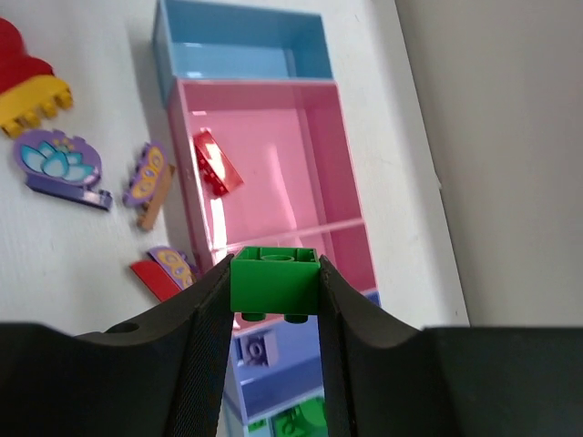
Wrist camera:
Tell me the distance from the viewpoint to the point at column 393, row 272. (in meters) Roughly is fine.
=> 0.48 meters
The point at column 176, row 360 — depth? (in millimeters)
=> 67 millimeters
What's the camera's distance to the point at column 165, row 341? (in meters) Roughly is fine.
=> 0.06 meters
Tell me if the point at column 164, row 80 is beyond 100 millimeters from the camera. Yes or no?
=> yes
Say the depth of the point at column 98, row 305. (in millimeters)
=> 323 millimeters
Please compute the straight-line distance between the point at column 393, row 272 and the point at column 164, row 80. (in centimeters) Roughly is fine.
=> 36 centimeters
